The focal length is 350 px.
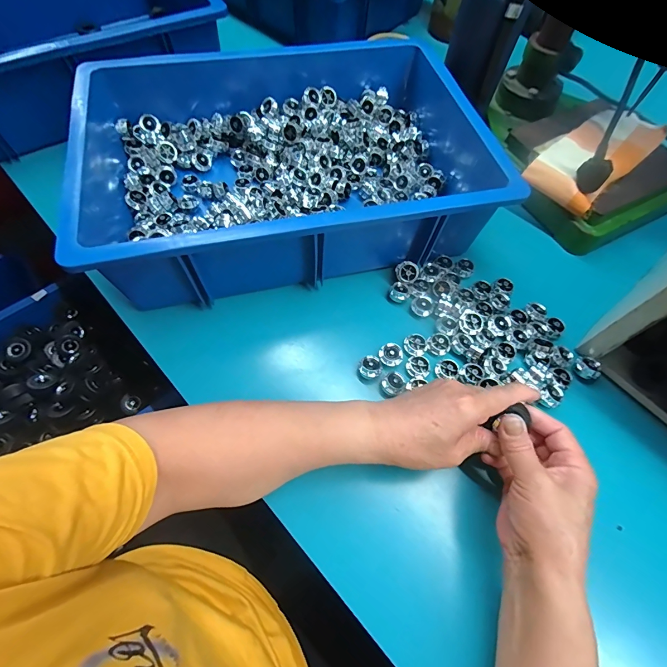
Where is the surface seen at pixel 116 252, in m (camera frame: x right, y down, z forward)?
(-0.185, -0.069, 0.300)

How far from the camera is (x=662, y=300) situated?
0.305 metres

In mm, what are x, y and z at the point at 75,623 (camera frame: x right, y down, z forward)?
(-138, 155, 189)

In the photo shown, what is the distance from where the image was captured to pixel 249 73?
482 millimetres

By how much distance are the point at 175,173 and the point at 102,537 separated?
0.433 meters

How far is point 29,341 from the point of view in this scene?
0.570 m

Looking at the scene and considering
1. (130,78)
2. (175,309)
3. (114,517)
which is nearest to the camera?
(114,517)

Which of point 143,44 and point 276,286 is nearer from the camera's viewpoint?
point 276,286

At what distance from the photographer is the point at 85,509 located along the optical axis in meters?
0.210

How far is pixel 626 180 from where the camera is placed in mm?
471

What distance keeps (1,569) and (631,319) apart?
0.494 m

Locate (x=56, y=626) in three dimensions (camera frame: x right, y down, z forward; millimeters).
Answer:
(-141, 149, 179)

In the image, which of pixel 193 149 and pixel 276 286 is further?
pixel 193 149

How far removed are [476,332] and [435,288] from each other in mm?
71

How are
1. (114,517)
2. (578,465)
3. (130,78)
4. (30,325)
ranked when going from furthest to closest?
1. (30,325)
2. (130,78)
3. (578,465)
4. (114,517)

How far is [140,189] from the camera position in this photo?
0.445m

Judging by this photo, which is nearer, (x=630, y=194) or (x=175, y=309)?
(x=175, y=309)

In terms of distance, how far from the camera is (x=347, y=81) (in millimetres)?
526

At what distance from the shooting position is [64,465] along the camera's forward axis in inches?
8.55

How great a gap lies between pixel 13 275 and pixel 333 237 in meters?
1.156

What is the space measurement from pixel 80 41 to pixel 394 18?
593mm

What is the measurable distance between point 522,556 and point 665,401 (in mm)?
255

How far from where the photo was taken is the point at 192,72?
46.6 centimetres
